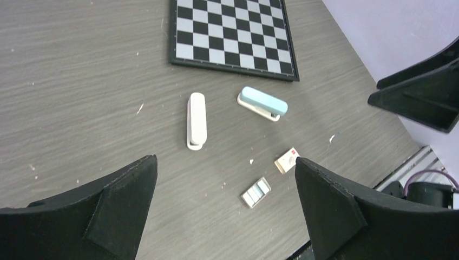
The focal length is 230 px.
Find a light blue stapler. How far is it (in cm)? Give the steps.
Position in the image: (255, 100)
Endpoints: (241, 92), (284, 114)
Apparent size = sqrt((284 - 241)**2 + (114 - 92)**2) = 48 px
Actual size ~ 10.2 cm
Distance from the camera = focal length * actual size / apparent size = 230 * 10.2 / 48 = 48.9 cm
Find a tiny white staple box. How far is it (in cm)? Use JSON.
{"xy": [286, 162], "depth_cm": 49.1}
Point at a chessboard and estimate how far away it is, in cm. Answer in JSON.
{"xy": [230, 36], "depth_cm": 54.9}
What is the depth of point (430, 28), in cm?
58.3
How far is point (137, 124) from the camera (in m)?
0.428
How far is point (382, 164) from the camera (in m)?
0.607
